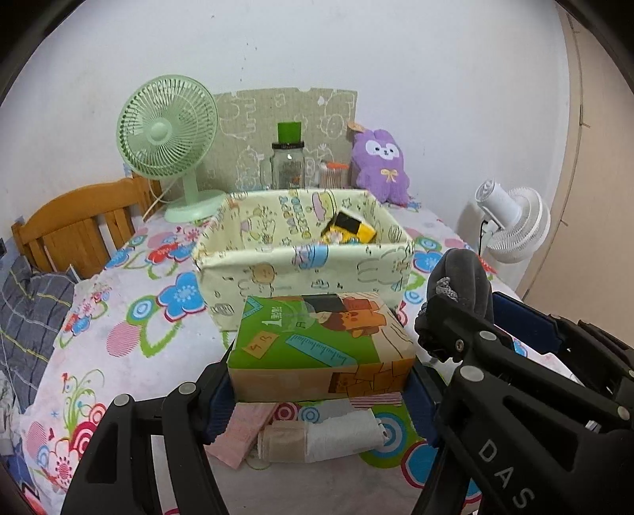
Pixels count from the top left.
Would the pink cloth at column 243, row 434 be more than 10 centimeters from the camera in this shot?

Yes

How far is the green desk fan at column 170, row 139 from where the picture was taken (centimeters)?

32.4 centimeters

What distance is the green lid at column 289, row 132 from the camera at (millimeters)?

444 millimeters

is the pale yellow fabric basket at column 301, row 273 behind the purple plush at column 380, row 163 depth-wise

No

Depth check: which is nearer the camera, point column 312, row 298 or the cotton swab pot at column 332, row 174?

Point column 312, row 298

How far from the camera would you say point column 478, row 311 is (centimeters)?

11.0 centimeters

